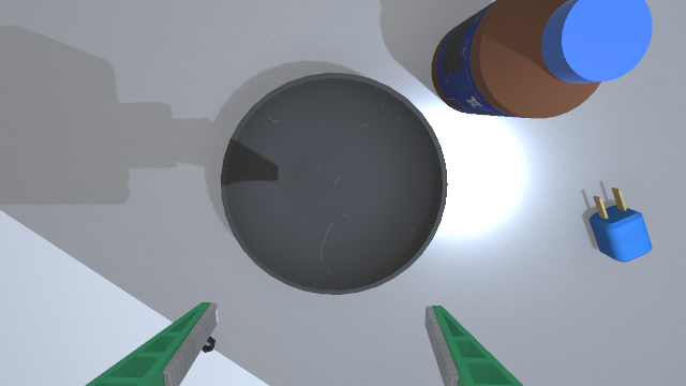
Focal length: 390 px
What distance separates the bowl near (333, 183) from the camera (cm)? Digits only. 25.9
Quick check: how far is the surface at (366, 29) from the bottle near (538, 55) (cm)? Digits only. 12.3
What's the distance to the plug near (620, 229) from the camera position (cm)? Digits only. 24.7
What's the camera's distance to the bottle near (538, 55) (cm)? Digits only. 14.5
